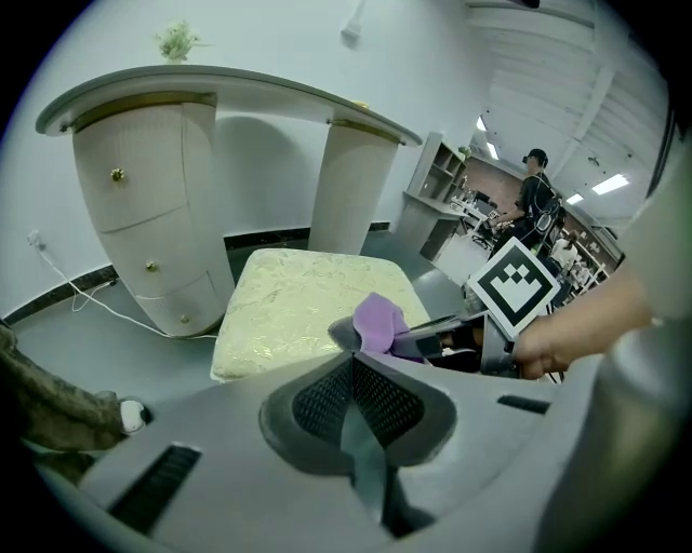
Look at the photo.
In this picture, how far from the camera is the surface at (411, 267)?
A. 2.00 meters B. 1.27 meters
B
is the surface at (469, 203) nearer to camera compared to the surface at (409, 156)
A. No B. Yes
A
How much is the distance from the surface at (415, 154) to the surface at (314, 344)?
A. 6.59 meters B. 3.30 meters C. 0.82 meters D. 1.65 meters
D
Compare the depth of the surface at (415, 154) and the surface at (460, 255). Which is farther?
A. the surface at (460, 255) B. the surface at (415, 154)
A
What depth does the camera see the surface at (314, 344) at?
A. 0.19 meters B. 0.32 meters C. 0.11 meters
A
